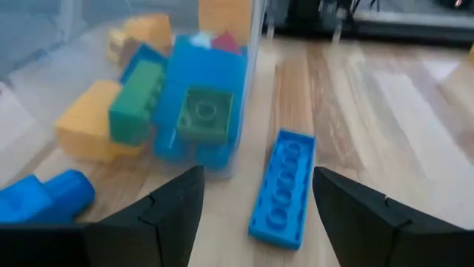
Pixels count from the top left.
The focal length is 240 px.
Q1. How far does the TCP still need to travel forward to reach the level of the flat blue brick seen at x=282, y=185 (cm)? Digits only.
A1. 5.2

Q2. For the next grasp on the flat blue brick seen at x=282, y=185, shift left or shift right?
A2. right

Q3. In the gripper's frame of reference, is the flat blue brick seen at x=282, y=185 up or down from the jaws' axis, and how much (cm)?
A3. 3.8 down

